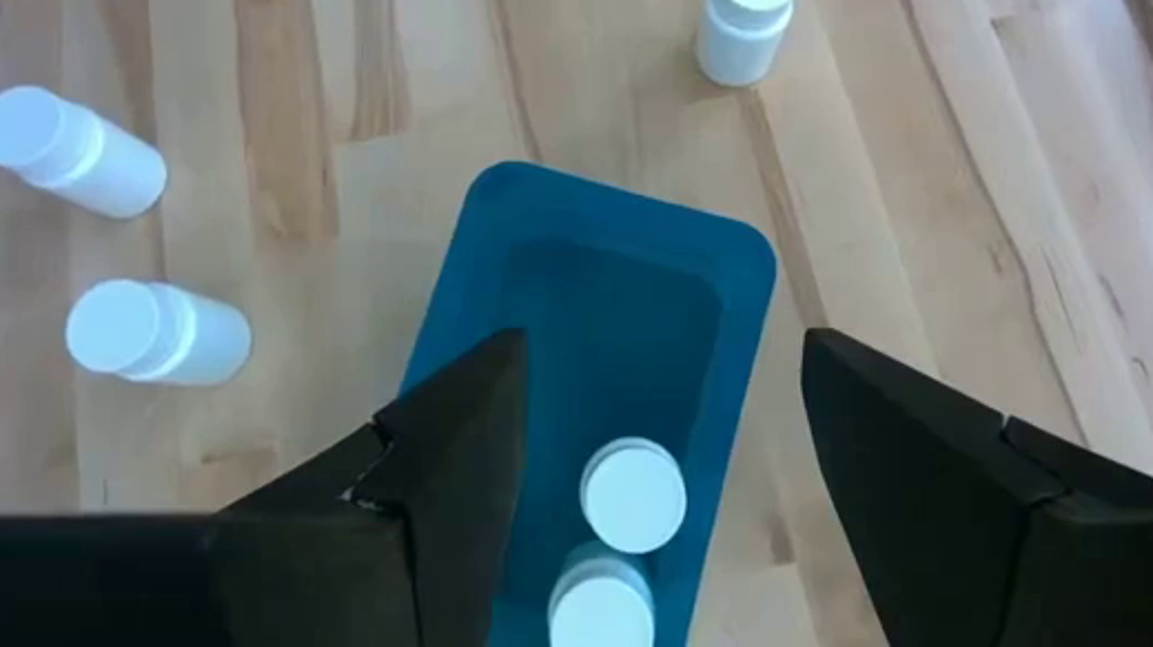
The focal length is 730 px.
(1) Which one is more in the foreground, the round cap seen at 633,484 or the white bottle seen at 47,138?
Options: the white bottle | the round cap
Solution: the round cap
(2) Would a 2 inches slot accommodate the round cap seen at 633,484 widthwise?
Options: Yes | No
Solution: Yes
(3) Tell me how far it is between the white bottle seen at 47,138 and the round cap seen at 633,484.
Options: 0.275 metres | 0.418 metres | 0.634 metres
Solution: 0.275 metres
